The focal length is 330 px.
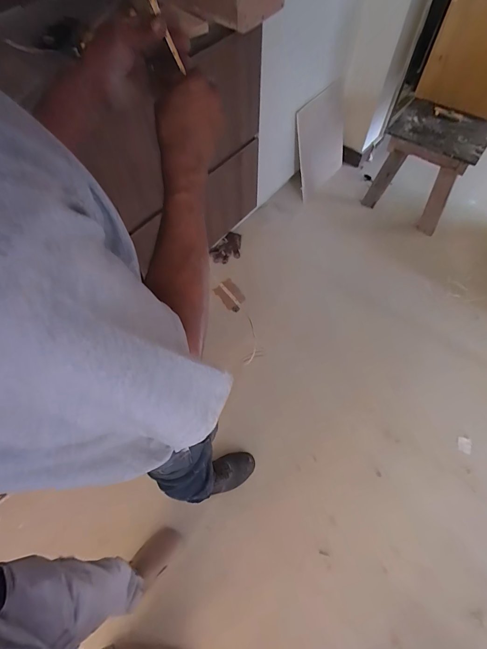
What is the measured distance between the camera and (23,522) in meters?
1.034

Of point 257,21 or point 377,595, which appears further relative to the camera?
point 377,595

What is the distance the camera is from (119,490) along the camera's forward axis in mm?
1144

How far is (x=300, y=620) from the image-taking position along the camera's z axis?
104.2cm

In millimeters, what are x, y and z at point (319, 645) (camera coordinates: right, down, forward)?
(231, 979, 997)

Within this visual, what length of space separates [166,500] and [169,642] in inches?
15.11

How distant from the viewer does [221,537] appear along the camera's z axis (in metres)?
1.174

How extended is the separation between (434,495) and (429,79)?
158.3cm

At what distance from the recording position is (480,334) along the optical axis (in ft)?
4.349

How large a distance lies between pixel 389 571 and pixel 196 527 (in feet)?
2.185

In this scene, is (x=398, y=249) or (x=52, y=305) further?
(x=398, y=249)

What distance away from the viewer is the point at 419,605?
3.373 ft

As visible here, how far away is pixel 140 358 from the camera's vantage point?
5.99 inches

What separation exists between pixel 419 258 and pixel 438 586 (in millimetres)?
1402

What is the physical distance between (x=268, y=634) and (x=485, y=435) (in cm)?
100.9

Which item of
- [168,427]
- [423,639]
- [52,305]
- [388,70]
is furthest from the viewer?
[388,70]

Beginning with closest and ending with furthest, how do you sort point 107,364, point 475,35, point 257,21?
1. point 107,364
2. point 257,21
3. point 475,35

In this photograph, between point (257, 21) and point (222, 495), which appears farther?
point (222, 495)

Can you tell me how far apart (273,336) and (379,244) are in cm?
88.5

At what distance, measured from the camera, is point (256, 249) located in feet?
5.291

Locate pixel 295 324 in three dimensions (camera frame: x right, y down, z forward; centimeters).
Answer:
(21.2, -0.1, 133.3)

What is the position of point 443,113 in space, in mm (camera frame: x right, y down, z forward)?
(815, -859, 1333)

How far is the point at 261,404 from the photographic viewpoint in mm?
1365
